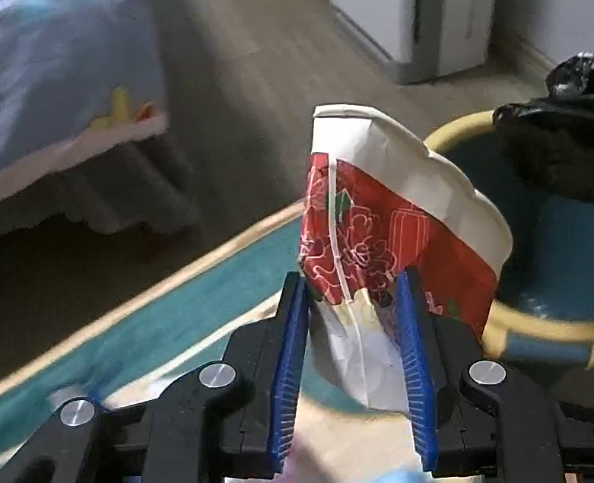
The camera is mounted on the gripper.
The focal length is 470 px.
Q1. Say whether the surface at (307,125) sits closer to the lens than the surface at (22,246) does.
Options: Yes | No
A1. No

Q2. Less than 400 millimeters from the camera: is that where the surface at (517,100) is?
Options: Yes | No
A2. No

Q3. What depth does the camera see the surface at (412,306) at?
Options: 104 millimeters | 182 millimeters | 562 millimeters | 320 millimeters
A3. 104 millimeters

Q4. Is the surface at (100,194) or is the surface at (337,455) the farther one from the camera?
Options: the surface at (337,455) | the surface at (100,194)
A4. the surface at (100,194)

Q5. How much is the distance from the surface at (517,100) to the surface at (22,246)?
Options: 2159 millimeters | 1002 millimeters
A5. 1002 millimeters

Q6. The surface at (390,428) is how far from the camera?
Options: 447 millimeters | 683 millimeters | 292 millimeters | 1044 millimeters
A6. 292 millimeters

